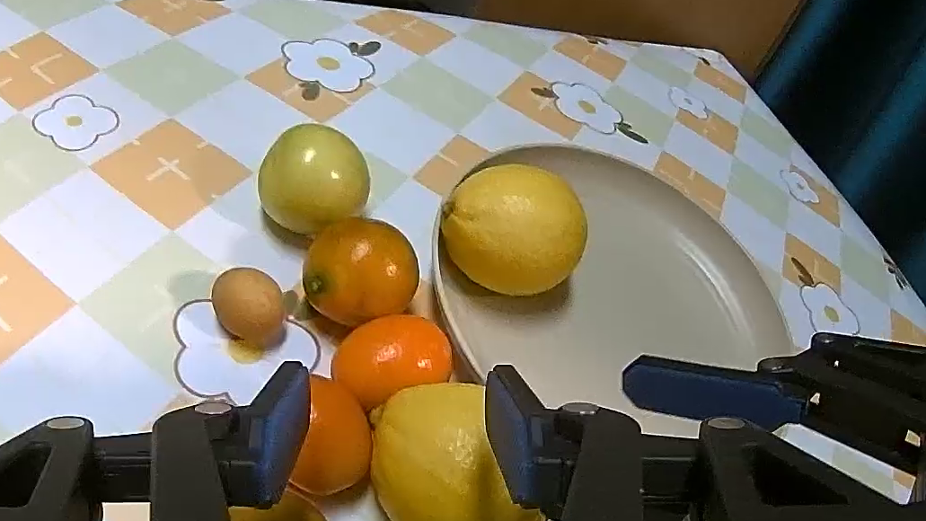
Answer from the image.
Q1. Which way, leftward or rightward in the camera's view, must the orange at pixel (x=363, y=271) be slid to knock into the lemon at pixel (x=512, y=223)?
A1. Rightward.

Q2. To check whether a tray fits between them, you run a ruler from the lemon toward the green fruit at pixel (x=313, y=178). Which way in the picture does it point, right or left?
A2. Left.

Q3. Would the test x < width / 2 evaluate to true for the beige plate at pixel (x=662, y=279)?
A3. No.

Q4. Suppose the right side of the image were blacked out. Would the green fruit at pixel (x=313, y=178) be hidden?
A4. No.

